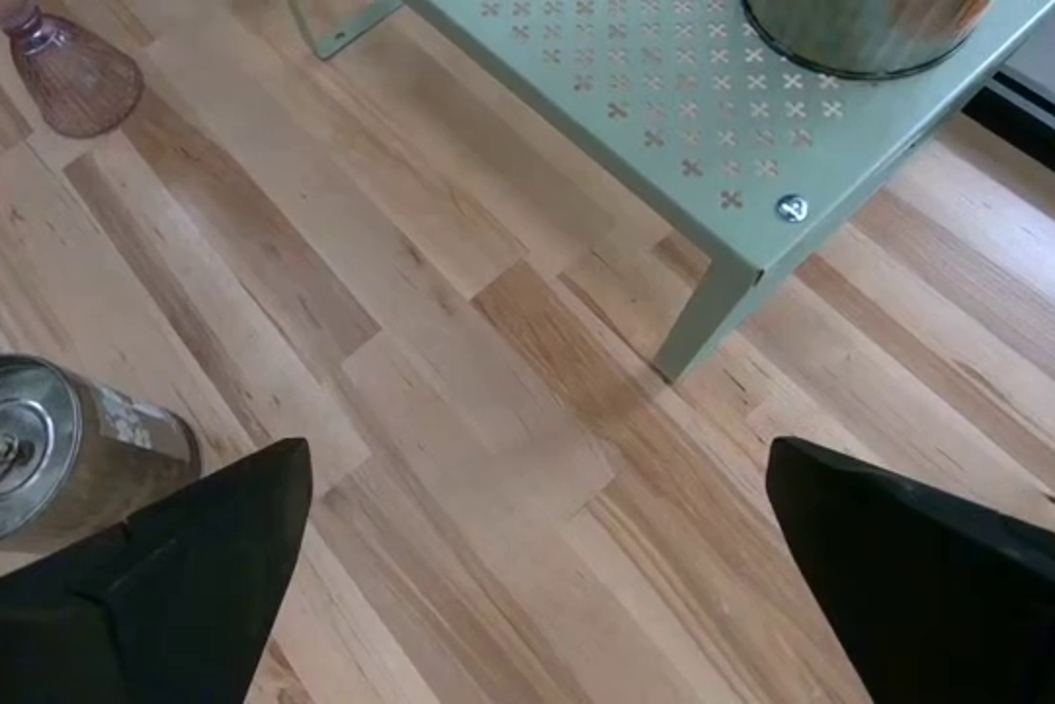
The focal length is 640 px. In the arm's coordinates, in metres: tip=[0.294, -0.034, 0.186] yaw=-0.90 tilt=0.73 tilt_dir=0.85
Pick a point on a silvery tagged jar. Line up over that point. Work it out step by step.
Silvery tagged jar: at (86, 452)
Spot straight below the gripper: (583, 543)
Offset right in the image ≈ -0.187 m
Offset up in the image ≈ 0.028 m
Image right, in the arm's axes = (cos(yaw), sin(yaw)) = (cos(-0.90), sin(-0.90)) = (0.622, -0.783)
Image up, in the arm's axes = (-sin(yaw), cos(yaw)) = (0.783, 0.622)
Move = offset right × image right + offset up × image up = -0.187 × (0.622, -0.783) + 0.028 × (0.783, 0.622) = (-0.094, 0.164) m
New position = tip + move = (0.294, -0.034) + (-0.094, 0.164) = (0.200, 0.130) m
Length of the move = √((-0.094)² + 0.164²) = 0.189 m
Lined up before moving (within 0.02 m)? 0.189 ≥ 0.02, so no
